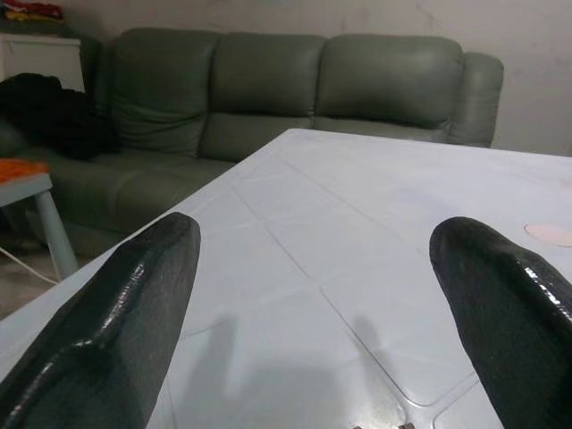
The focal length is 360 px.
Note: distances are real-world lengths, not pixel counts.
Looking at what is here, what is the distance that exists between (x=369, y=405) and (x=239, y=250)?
0.531 ft

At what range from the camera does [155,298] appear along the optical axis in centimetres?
7.0

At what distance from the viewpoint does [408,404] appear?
17.3cm

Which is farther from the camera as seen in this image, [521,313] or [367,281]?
[367,281]

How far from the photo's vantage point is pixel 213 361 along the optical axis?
0.627 feet

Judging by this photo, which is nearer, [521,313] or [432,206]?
[521,313]

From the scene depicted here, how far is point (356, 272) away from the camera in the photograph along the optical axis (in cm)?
28.0

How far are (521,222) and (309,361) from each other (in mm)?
312

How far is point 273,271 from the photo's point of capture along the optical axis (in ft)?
0.900

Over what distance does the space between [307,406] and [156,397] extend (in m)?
0.114

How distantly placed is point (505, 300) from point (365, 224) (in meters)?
0.295

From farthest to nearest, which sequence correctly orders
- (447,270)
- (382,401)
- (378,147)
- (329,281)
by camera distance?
(378,147) → (329,281) → (382,401) → (447,270)

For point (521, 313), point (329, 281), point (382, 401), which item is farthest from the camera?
point (329, 281)

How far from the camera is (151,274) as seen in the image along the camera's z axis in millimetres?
69

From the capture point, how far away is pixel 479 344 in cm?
8.0

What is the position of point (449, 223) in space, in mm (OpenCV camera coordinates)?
(43, 4, 97)

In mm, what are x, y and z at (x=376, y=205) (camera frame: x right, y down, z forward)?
(103, -5, 415)

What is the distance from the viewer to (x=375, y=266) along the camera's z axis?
288 mm

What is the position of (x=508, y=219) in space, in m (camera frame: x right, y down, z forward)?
(0.241, 0.011, 0.395)

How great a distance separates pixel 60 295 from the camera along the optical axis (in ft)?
0.767

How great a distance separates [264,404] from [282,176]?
0.349 meters

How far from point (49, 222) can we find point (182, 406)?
1.276 m

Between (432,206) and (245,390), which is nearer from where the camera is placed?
(245,390)
